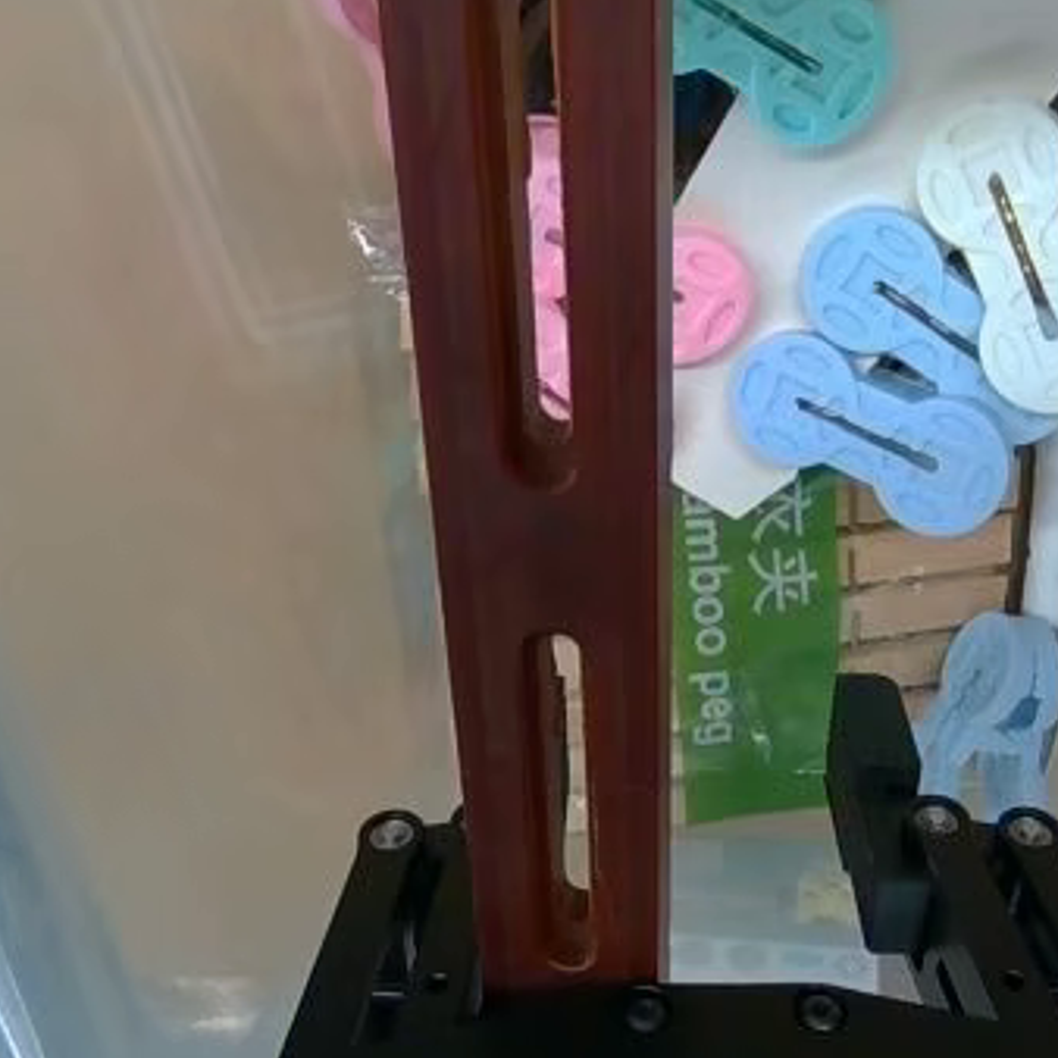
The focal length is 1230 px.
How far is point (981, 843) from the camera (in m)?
0.156
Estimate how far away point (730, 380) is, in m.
0.230
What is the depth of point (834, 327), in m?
0.221
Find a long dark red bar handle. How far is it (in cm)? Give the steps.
Position in the image: (549, 514)
Opposite edges: (424, 416), (668, 416)
Size in pixels = 668 - 424 = 244 px
Physical size ≈ 1.8 cm
Distance = focal length × physical size / size in pixels = 1230 × 1.8 / 244 = 9.1 cm
